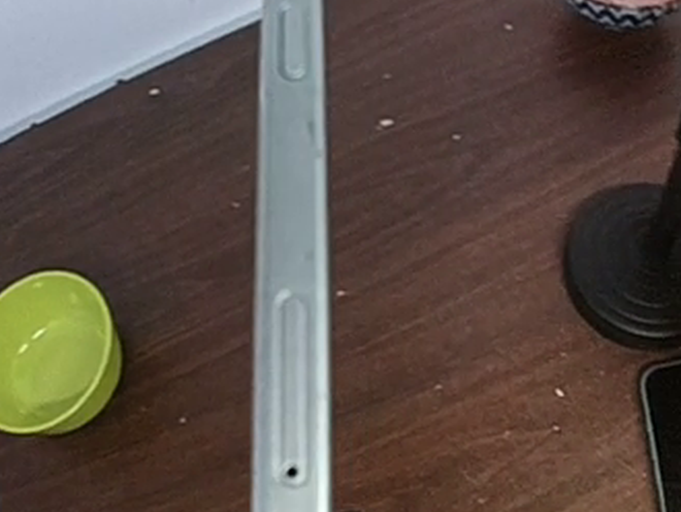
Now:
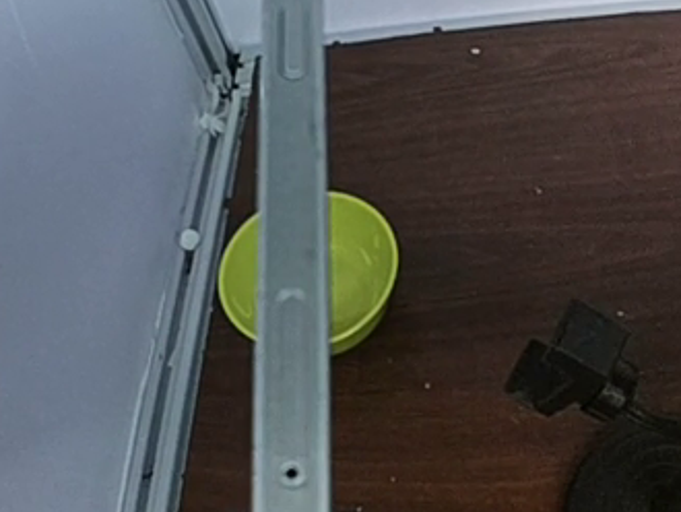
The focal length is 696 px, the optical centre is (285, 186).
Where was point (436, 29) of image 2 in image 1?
[119, 82]
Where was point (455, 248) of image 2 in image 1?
[173, 285]
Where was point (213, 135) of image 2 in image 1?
out of view
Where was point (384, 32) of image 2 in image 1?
[73, 100]
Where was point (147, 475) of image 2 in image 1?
out of view
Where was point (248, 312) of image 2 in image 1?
[4, 407]
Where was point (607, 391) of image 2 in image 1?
hidden
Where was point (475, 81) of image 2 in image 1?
[159, 121]
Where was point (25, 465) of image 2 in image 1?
out of view
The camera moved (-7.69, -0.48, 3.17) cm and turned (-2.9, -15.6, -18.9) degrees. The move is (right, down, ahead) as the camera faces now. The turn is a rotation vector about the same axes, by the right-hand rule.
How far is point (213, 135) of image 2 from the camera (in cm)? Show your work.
Match in image 1: out of view, so can't triangulate
Depth by eye ≈ 63.5 cm
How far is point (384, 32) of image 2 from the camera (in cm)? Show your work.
Match in image 1: (73, 100)
Lens distortion: too large to triangulate
Depth by eye ≈ 64.3 cm
